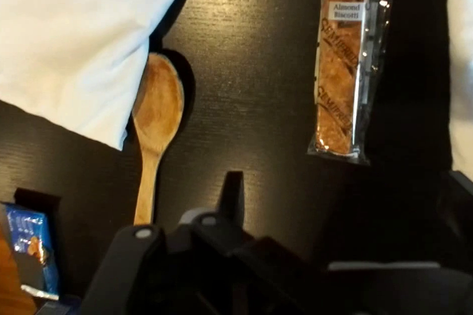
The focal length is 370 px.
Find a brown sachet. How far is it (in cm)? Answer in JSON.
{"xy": [341, 70], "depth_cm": 23.0}
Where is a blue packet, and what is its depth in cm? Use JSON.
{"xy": [33, 247], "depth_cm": 39.5}
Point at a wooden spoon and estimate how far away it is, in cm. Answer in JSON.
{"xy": [157, 101], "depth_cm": 28.6}
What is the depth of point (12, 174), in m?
0.375
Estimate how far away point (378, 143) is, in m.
0.266
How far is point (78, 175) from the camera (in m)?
0.354
